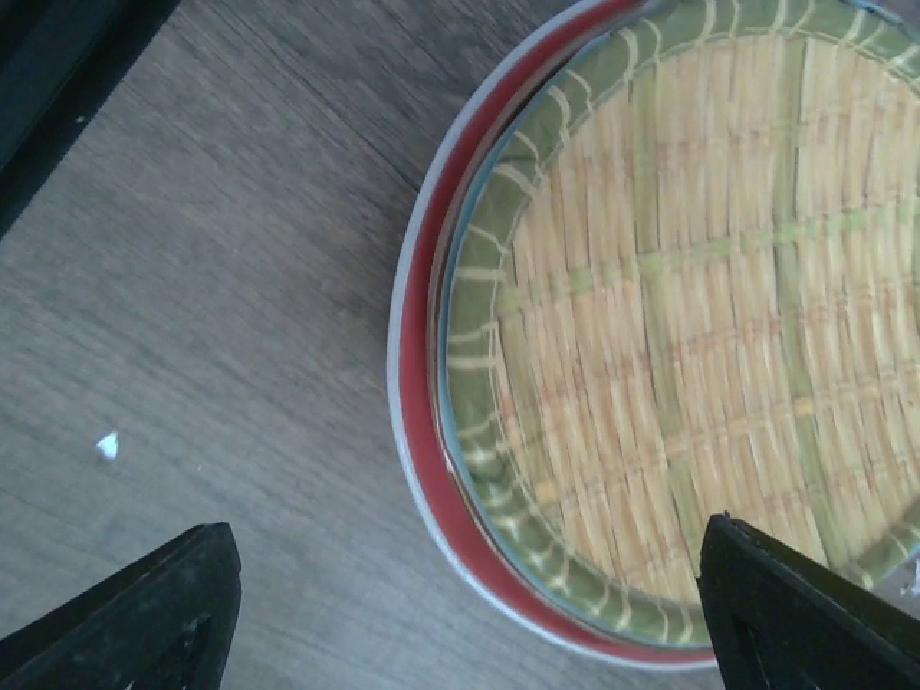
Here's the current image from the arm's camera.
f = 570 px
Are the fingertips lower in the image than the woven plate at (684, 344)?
Yes.
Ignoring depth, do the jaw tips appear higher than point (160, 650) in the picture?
Yes.
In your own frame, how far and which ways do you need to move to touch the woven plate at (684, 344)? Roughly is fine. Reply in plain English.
Along the gripper's own axes, the woven plate is offset from the fingertips by 0.06 m to the right, 0.00 m up and 0.08 m forward.
